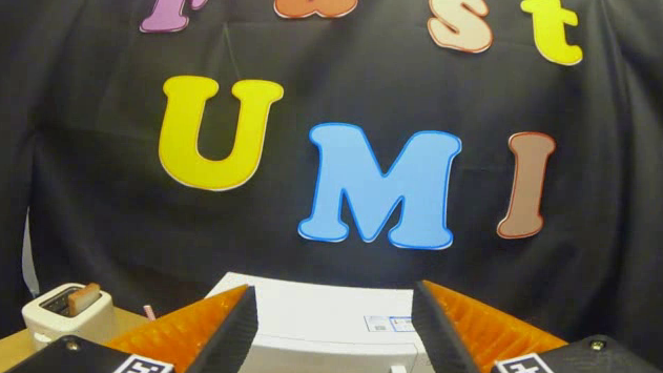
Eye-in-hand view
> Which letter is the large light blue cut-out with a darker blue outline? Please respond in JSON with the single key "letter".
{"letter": "M"}
> How far does pixel <400, 265> lie from the point of view of this shot?
74.2cm.
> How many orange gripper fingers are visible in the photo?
There are two orange gripper fingers visible.
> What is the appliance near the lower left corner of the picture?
A toaster
> What depth would a depth sensor at the camera report for the spot located at <330, 370>?
42.6cm.
